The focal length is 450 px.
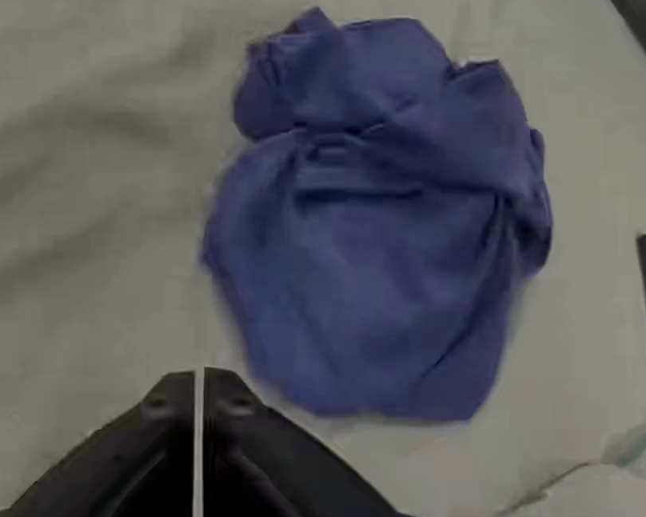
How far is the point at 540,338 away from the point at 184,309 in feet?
0.88

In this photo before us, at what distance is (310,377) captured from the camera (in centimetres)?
21.8

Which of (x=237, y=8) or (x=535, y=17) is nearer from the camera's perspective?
(x=237, y=8)

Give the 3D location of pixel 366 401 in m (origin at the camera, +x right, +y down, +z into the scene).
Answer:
(0.024, 0.072, 0.230)

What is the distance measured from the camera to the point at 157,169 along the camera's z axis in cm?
21.3

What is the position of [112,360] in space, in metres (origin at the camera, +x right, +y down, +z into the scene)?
(-0.088, 0.047, 0.182)

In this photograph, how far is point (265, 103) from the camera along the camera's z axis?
24.4 centimetres

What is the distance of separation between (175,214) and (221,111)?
0.228 feet

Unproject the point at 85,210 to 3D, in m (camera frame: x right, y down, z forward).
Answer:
(-0.109, -0.020, 0.189)

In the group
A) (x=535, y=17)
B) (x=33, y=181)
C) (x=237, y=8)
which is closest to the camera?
(x=33, y=181)

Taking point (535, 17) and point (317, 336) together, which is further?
point (535, 17)

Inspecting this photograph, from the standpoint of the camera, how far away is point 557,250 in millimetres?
368

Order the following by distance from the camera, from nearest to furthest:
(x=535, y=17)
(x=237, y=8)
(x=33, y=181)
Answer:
1. (x=33, y=181)
2. (x=237, y=8)
3. (x=535, y=17)

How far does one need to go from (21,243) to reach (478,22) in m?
0.45

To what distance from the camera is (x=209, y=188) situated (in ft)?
0.74

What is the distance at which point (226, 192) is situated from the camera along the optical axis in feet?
0.73

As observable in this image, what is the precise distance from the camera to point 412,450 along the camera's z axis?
258 mm

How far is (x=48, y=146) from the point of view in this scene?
0.19 meters

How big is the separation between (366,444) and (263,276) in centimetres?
11.2

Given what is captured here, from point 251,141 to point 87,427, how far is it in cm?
16.9

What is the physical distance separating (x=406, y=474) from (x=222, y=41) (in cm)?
28.4

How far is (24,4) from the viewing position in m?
0.20
